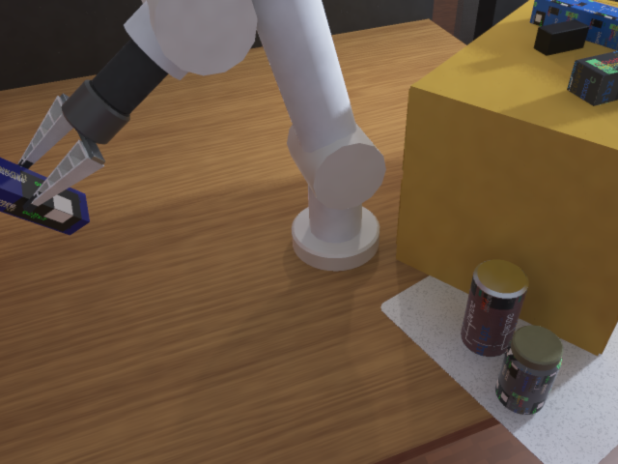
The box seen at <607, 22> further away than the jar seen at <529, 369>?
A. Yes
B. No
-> A
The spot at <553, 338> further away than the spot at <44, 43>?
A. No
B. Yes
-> A
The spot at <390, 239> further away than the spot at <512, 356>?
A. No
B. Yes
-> B
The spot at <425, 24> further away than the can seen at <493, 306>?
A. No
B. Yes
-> B
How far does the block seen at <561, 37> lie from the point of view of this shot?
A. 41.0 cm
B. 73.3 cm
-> B
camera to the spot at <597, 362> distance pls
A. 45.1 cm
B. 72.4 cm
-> B
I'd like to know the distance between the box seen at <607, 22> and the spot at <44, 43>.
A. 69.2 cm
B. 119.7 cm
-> B
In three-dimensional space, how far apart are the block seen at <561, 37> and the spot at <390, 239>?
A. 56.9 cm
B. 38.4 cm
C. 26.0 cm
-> B
